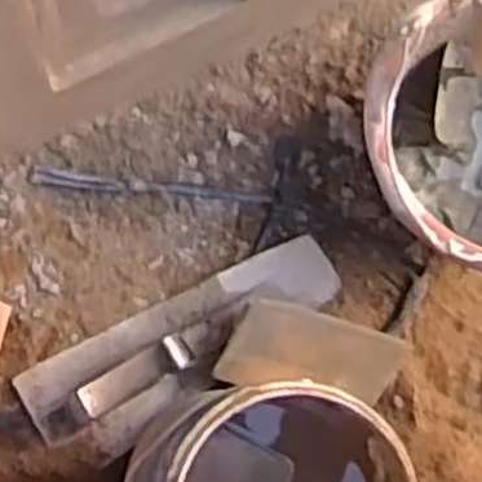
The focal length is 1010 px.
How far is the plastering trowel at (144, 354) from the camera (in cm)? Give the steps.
Edge pixels: (27, 415), (327, 256)
True size ~ 29.4 cm
Size in the image = sqrt((327 - 27)**2 + (415 - 256)**2) = 340 px
Distance from the camera = focal length * true size / size in the image = 1010 * 29.4 / 340 = 87.3 cm
